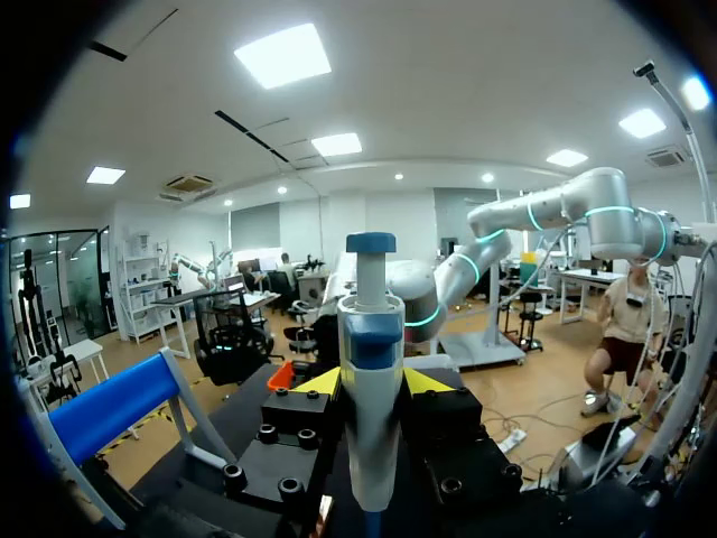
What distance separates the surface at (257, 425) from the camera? 46.2 centimeters.
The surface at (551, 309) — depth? The camera is 326.8 centimeters from the surface at (551, 309).
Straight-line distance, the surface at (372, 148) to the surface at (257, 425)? About 349.3 centimeters.
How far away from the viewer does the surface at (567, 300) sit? Close to 307.4 centimeters.
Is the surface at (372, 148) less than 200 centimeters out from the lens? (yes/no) no
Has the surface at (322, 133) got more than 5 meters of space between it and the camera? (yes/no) no
